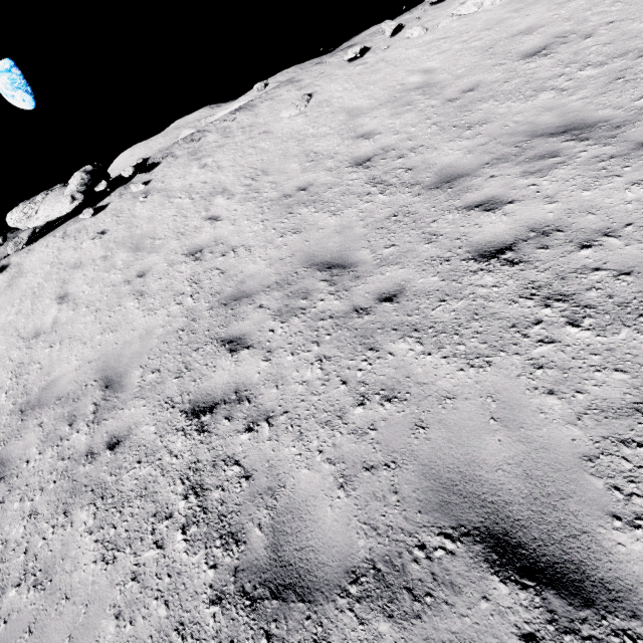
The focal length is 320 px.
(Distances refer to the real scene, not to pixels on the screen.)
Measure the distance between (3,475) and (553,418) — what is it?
7.01m

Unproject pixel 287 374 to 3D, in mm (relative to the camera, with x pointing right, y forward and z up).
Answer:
(-410, 3912, -642)

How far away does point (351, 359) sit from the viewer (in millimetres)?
3688

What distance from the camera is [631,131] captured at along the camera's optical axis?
4273 mm

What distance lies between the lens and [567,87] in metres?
5.72

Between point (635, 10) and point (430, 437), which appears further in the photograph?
point (635, 10)

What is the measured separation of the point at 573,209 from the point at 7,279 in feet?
43.4

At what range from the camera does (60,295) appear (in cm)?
786

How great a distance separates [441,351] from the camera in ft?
10.8

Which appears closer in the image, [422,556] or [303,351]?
[422,556]

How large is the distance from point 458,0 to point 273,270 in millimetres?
11269

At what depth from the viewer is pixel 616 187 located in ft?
12.3

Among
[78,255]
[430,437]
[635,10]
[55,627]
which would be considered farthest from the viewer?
[78,255]

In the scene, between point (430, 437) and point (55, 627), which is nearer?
point (430, 437)

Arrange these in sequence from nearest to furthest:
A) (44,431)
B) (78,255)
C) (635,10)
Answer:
(44,431)
(635,10)
(78,255)

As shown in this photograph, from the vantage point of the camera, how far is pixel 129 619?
8.92 feet

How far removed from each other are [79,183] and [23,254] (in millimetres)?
2857

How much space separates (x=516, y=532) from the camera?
2.10m

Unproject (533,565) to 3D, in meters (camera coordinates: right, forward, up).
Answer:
(1.30, 1.96, -1.49)

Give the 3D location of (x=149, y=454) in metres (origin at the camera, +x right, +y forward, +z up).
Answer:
(-2.10, 3.93, -1.63)

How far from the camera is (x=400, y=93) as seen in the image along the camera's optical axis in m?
8.05

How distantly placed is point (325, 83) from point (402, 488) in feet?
39.5

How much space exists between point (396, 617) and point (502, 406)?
5.57ft
